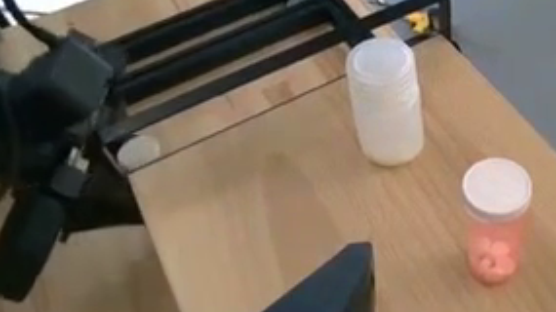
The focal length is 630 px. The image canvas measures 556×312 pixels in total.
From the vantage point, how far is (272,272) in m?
0.303

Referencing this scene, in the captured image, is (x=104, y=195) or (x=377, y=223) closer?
(x=377, y=223)

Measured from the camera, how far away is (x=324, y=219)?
315mm

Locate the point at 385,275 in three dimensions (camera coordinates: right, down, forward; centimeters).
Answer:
(5.0, 5.6, 28.9)

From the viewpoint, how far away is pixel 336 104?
0.362 m

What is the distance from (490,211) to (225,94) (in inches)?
8.02

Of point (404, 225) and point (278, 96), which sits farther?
point (278, 96)

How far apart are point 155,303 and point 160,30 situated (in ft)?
0.943

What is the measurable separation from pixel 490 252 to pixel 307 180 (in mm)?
111

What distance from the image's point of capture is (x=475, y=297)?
0.271 metres

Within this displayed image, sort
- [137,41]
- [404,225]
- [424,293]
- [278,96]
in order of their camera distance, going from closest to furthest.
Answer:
[424,293], [404,225], [278,96], [137,41]

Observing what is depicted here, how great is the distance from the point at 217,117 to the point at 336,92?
7.0cm

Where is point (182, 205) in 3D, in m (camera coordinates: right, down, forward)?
(-0.046, 0.025, 0.339)

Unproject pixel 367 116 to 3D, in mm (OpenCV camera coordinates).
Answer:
(43, -19, 301)

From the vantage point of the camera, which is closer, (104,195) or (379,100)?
(379,100)

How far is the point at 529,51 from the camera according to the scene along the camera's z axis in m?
1.692

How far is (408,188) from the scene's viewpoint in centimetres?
31.7

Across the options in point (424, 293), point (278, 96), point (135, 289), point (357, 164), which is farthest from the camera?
point (135, 289)

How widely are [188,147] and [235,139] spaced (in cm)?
2.6

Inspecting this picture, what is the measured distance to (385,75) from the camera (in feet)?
0.929

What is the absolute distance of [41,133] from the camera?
1.312 ft

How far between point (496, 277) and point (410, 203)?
6.1cm

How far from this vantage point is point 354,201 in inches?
12.56
